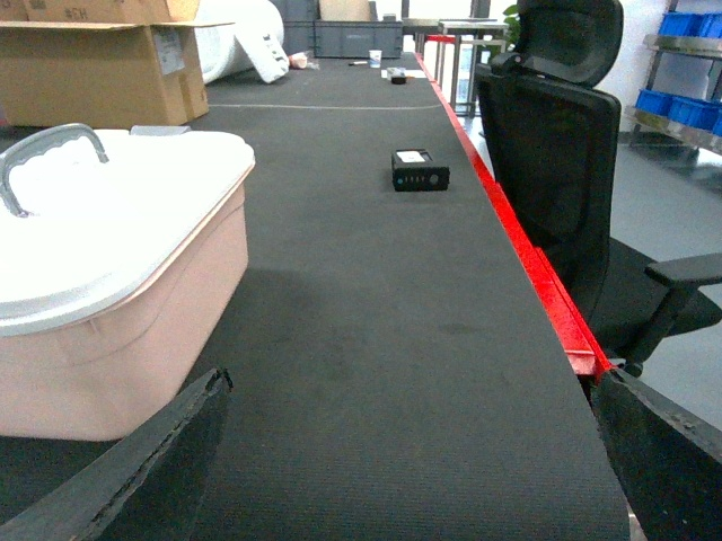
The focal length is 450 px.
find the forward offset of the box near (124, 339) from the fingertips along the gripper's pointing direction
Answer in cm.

15.0

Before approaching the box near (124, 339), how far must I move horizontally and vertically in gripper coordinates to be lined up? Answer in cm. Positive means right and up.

(-16.6, -10.6)

